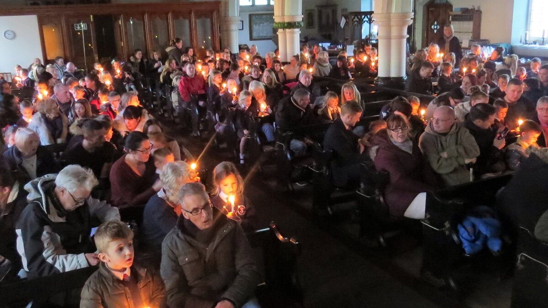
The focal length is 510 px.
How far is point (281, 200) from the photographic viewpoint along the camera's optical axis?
586 centimetres

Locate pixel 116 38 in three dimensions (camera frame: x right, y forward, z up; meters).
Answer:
(-4.93, 15.80, 3.63)

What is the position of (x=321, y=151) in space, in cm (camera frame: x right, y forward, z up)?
(47, 505, 2)

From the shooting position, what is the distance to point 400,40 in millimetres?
9203

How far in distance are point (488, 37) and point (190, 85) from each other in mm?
10094

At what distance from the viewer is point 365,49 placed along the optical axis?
1235cm

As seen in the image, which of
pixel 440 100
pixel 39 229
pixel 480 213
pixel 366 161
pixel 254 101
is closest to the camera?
pixel 39 229

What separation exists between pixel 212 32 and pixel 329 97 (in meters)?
11.4

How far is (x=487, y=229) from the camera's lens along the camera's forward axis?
344cm

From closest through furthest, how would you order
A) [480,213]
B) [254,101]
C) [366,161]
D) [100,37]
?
1. [480,213]
2. [366,161]
3. [254,101]
4. [100,37]

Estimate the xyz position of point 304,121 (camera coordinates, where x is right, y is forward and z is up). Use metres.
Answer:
(0.37, 6.16, 0.40)

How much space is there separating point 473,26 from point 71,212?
14.9 meters

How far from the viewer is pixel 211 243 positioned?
274cm

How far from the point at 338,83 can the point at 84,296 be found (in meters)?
7.76

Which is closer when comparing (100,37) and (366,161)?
(366,161)

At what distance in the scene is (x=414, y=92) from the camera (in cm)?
814

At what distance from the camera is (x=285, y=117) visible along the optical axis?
608cm

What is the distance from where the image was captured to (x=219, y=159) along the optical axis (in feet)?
25.3

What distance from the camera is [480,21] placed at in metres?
15.2

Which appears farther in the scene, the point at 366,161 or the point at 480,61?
the point at 480,61

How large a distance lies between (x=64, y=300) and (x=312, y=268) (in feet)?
6.79

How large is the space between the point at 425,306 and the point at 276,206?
2348 mm

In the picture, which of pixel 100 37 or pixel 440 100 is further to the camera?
pixel 100 37
